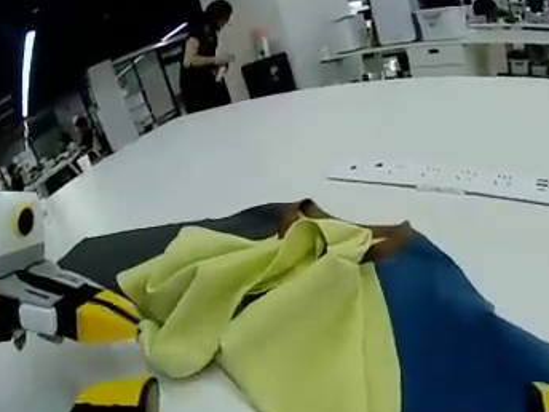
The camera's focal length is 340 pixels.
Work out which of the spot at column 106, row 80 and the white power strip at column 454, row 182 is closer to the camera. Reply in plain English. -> In the depth comparison of the spot at column 106, row 80 and the white power strip at column 454, row 182, the closer one is the white power strip at column 454, row 182.
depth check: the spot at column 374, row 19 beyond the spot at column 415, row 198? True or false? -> true
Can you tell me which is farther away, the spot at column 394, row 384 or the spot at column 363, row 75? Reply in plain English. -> Of the spot at column 394, row 384 and the spot at column 363, row 75, the one farther from the camera is the spot at column 363, row 75.
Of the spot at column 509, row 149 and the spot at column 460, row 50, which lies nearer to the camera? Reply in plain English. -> Of the spot at column 509, row 149 and the spot at column 460, row 50, the camera is closer to the spot at column 509, row 149.
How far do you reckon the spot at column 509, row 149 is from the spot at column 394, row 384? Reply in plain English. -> The distance from the spot at column 509, row 149 to the spot at column 394, row 384 is 34 cm.
